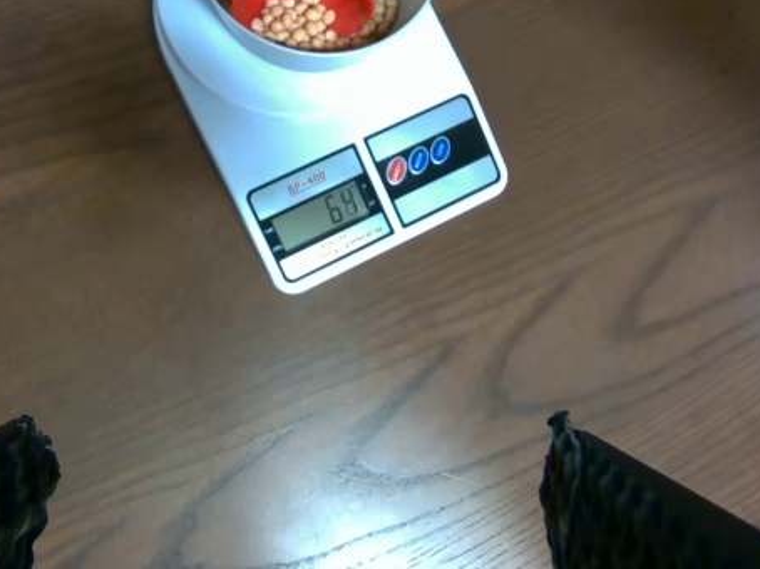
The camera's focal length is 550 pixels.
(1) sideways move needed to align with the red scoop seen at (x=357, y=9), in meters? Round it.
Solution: right 0.03 meters
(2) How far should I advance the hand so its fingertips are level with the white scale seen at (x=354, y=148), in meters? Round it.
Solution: 0.23 meters
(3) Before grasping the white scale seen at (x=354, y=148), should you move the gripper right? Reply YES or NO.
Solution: YES
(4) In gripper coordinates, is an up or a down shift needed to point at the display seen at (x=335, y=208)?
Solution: down
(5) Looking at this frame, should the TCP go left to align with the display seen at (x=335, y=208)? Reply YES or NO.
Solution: NO
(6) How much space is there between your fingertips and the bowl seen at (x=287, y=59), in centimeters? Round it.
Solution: 20 centimeters
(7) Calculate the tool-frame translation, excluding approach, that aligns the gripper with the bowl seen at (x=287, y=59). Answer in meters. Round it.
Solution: left 0.01 meters, up 0.05 meters
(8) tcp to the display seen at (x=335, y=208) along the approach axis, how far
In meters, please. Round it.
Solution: 0.22 meters
